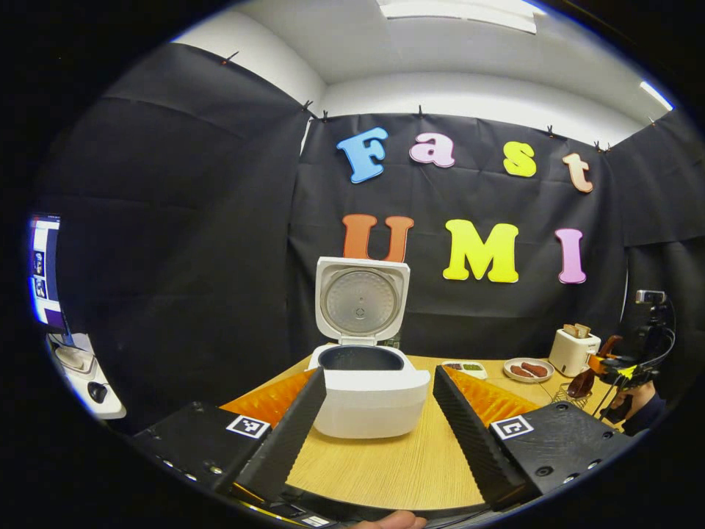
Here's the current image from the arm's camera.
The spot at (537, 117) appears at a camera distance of 0.831 meters.
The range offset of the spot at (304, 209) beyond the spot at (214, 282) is 0.297 meters.
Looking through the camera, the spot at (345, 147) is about 1.066 meters away.
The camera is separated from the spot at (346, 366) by 0.513 meters.
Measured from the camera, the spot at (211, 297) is 0.749 meters away.
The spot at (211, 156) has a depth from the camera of 0.665 meters.
